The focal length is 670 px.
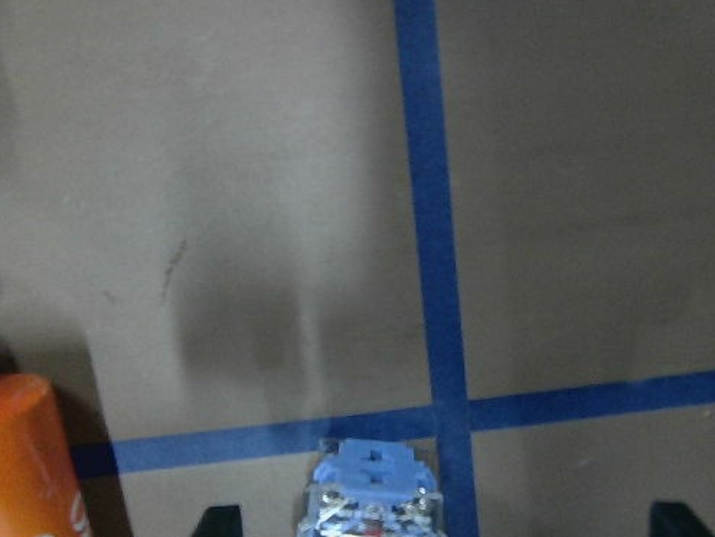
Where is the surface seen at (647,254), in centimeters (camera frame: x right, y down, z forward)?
(7.8, -0.4, 17.5)

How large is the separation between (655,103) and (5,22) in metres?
0.16

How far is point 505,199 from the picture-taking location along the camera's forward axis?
174 mm

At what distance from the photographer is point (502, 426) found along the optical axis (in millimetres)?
188

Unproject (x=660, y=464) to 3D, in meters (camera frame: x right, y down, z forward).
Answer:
(0.088, 0.057, 0.188)

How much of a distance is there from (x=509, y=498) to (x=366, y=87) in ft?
0.40

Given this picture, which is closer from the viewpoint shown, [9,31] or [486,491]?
[9,31]

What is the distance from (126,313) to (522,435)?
0.12 meters

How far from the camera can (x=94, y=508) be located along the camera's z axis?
0.20m

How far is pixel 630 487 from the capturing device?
190mm

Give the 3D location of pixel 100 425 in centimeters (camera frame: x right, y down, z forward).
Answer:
(-7.2, 4.4, 19.1)

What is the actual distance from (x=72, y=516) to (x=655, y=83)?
0.18 meters

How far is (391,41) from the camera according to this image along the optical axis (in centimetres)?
16.6

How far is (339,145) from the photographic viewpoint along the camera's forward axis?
0.564 ft

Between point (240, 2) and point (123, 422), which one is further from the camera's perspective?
point (123, 422)

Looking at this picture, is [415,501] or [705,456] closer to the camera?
[415,501]

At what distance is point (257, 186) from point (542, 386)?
0.10 meters

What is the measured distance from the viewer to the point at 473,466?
0.626 feet

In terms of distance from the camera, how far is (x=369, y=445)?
0.19 m

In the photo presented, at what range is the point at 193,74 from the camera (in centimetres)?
16.9

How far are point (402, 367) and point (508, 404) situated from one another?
0.03 metres
